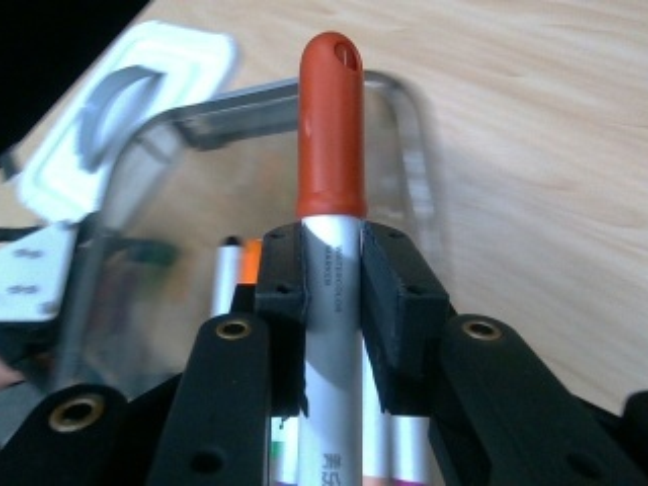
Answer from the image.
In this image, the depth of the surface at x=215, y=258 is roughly 0.341 m.
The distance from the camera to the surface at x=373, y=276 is 0.092 m.
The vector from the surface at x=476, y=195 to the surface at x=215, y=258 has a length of 0.195 m.
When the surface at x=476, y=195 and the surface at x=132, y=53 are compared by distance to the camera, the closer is the surface at x=476, y=195.
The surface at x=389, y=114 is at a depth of 0.201 m.
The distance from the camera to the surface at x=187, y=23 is 0.466 m.
